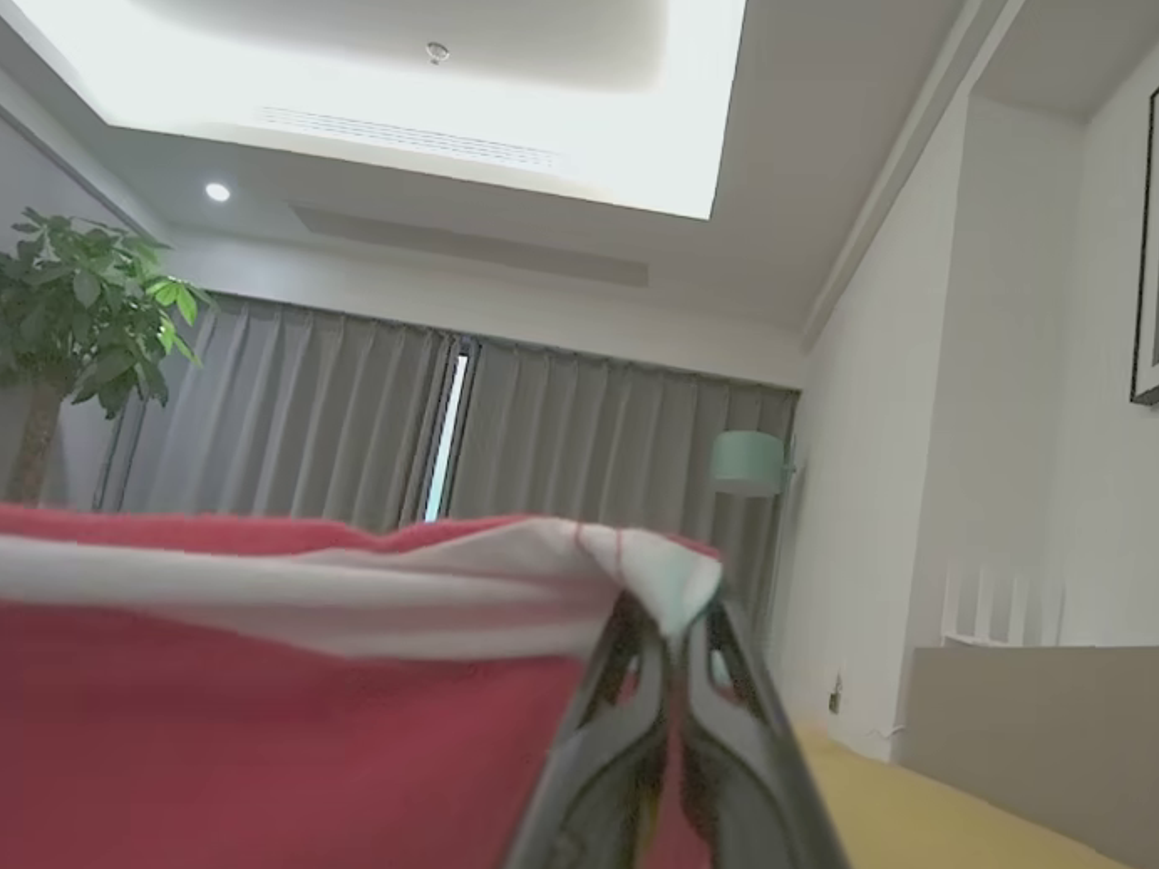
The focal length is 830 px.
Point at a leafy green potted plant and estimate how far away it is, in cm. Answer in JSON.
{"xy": [72, 310], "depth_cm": 276.5}
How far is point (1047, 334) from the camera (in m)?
1.789
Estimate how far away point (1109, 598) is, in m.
1.454
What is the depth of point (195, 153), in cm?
314.2
